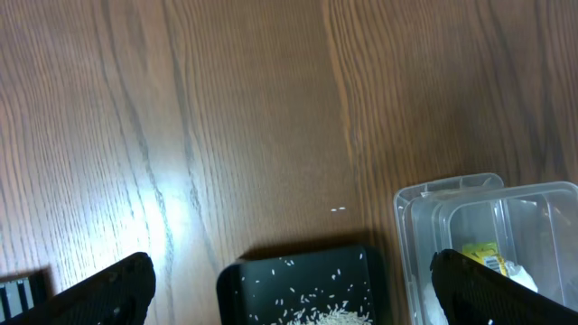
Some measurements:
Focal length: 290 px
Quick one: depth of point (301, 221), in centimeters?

36.4 cm

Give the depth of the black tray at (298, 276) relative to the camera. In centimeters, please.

36.1 cm

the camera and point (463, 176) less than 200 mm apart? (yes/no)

No

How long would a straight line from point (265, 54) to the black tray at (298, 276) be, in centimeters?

27.8 cm

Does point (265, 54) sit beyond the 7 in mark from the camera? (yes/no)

Yes

